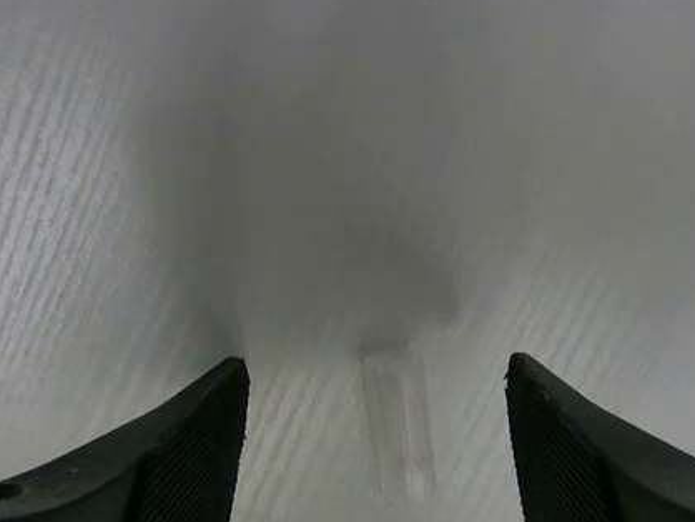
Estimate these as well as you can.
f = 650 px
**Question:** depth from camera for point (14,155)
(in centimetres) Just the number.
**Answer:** 13.2

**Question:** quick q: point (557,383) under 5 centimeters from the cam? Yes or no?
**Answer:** no

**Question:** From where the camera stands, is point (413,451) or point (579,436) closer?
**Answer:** point (579,436)

